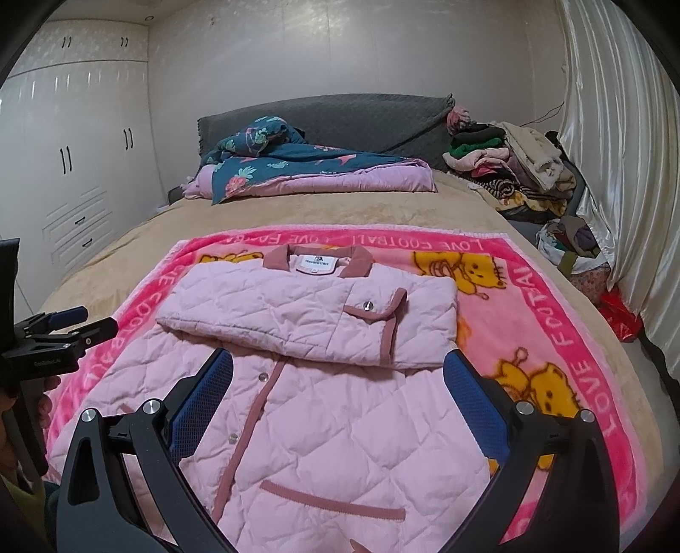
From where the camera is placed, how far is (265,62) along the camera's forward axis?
1.63 m

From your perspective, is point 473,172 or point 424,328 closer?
point 424,328

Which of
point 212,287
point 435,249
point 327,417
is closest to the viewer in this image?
point 327,417

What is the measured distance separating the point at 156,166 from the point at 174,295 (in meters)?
2.74

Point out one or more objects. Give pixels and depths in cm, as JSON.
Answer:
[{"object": "jacket", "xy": [340, 426], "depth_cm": 25.2}, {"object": "blanket", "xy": [553, 340], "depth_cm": 34.3}]

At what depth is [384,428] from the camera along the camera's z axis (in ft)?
0.80

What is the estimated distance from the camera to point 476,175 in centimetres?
139.1

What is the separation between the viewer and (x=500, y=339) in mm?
364

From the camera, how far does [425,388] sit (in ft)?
0.94

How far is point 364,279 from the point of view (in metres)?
0.42

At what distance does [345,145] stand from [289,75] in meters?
0.87

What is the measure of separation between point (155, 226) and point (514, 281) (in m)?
1.53

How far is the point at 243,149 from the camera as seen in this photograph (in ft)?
4.51

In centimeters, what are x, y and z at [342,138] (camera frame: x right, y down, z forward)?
(3.2, -107.3, 178.7)

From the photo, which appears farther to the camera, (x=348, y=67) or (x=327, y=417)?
(x=348, y=67)

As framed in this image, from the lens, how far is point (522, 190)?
1.30m

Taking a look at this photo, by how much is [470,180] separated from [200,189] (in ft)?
5.75

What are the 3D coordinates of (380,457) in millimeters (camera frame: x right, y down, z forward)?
(42, 179, 216)
